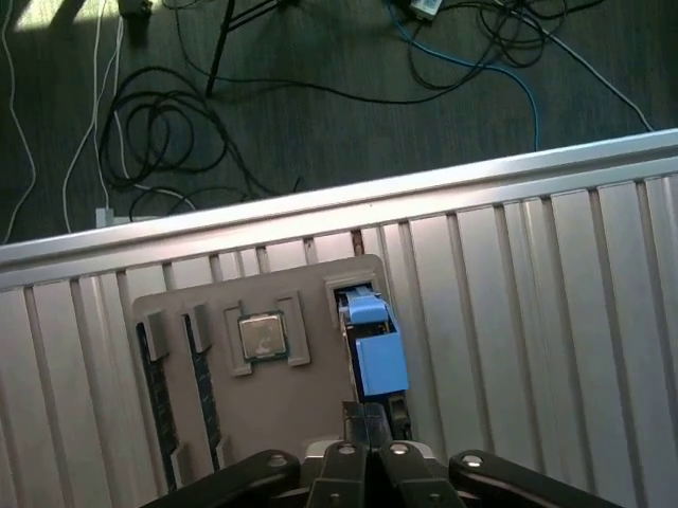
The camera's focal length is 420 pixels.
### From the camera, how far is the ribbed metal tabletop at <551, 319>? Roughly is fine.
~14 inches.

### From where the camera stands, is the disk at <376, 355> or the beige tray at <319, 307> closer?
The disk.

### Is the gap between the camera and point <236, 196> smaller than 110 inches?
Yes.

